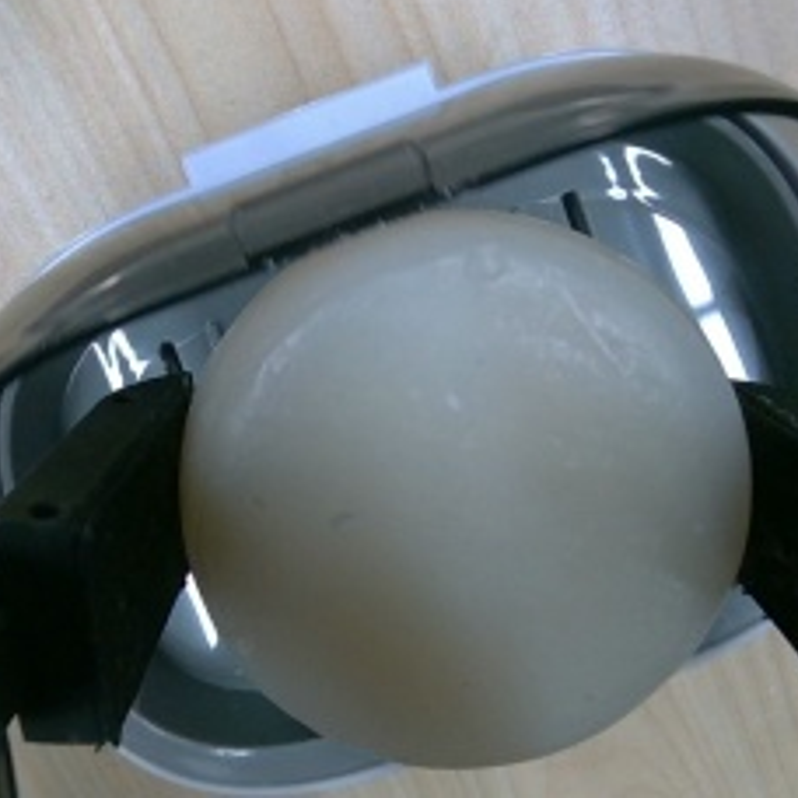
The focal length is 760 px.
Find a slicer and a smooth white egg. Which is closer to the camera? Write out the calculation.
Slicer: at (764, 288), depth ≈ 13.5 cm
Smooth white egg: at (460, 484), depth ≈ 7.8 cm
Comparison: 7.8 < 13.5
Closer: smooth white egg
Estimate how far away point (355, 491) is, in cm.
7.9
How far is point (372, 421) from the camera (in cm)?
7.7
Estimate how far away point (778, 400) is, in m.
0.09
